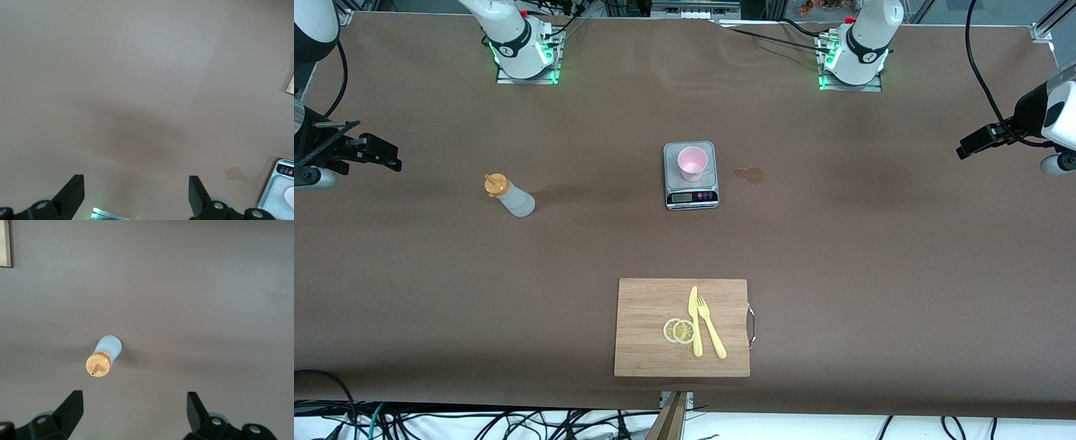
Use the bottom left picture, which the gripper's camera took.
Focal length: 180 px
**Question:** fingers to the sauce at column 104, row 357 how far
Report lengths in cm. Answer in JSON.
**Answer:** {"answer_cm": 24.0}

